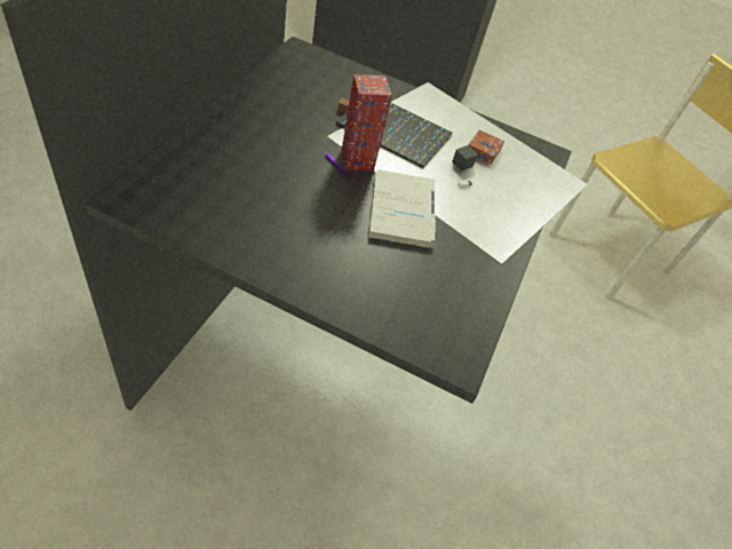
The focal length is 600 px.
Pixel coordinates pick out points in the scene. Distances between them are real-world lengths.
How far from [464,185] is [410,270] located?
30.9 cm

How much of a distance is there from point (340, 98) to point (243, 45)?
0.936ft

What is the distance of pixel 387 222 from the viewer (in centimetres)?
126.9

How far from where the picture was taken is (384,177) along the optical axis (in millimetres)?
1359

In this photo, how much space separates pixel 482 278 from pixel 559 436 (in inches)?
43.36

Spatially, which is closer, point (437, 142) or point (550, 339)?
point (437, 142)

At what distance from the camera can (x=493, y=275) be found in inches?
49.20

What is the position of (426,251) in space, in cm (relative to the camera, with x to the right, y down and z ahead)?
(12.7, -4.9, 126.1)

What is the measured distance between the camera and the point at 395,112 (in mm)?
1540

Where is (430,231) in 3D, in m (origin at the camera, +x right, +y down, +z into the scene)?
(0.138, -0.091, 1.273)

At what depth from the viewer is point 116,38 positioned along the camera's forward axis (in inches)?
43.85

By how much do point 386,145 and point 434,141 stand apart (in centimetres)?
13.0

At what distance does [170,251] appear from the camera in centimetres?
116.8

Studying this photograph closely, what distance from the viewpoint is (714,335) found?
98.69 inches

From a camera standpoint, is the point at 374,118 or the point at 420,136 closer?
the point at 374,118

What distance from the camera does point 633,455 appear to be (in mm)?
2083

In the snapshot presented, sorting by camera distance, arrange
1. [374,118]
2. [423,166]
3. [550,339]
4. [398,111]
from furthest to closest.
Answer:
[550,339] → [398,111] → [423,166] → [374,118]
